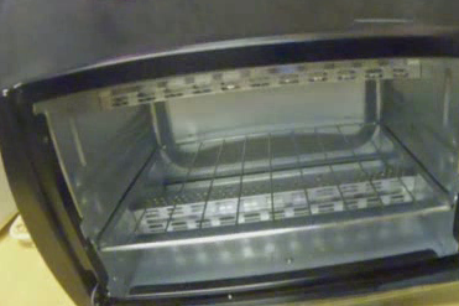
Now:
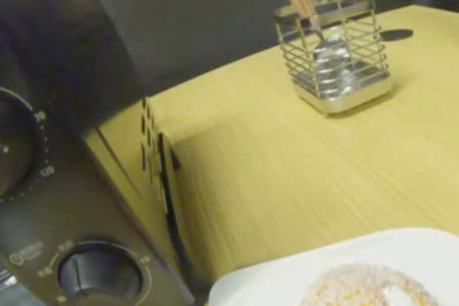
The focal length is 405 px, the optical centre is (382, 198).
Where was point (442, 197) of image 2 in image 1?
out of view
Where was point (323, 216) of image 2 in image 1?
out of view
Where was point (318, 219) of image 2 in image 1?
out of view
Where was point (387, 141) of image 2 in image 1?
out of view
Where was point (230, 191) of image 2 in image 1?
out of view
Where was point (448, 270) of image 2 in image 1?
out of view
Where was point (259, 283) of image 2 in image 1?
out of view
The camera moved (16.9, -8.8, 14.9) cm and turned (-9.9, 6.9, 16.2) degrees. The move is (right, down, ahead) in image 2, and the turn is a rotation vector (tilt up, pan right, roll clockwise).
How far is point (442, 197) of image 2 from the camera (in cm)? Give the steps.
In image 1: out of view, so can't triangulate
Estimated depth ≈ 24.0 cm
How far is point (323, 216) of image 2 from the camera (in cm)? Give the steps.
In image 1: out of view, so can't triangulate
Estimated depth ≈ 24.2 cm
